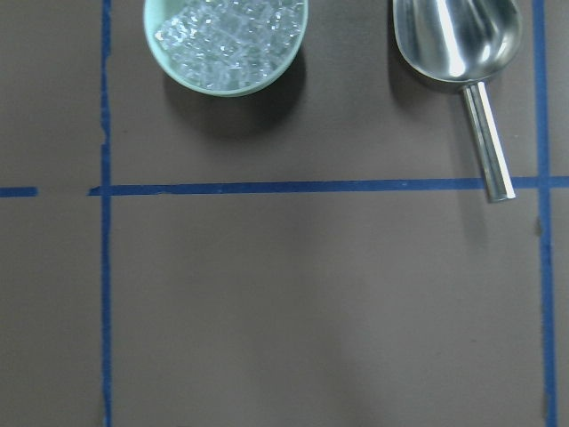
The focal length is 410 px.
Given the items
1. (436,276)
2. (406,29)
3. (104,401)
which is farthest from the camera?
(104,401)

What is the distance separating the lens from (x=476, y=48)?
0.341 meters

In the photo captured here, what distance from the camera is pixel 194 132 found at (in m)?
0.391

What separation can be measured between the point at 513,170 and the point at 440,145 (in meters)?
0.066

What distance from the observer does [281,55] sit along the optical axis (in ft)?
1.119

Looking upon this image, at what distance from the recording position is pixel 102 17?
0.402 meters

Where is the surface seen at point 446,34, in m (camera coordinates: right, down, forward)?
(0.135, -0.149, 0.343)

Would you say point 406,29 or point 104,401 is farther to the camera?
point 104,401

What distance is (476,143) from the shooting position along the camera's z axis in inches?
12.50

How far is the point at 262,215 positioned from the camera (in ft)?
1.256

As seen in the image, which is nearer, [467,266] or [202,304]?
[467,266]

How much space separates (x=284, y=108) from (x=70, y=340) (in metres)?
0.305

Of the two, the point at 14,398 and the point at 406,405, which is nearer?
the point at 406,405

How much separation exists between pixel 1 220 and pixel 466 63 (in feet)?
1.508

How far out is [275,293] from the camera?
38.0cm

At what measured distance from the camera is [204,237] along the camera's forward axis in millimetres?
388

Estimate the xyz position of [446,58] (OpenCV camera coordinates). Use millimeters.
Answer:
(134, -128, 342)

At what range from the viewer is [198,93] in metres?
0.391

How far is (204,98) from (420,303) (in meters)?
0.275

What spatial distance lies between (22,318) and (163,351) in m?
0.148

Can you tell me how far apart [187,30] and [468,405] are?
0.408m

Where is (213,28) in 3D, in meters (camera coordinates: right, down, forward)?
(-0.062, -0.157, 0.353)

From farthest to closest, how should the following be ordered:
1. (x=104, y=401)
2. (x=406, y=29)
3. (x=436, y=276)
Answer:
(x=104, y=401)
(x=436, y=276)
(x=406, y=29)
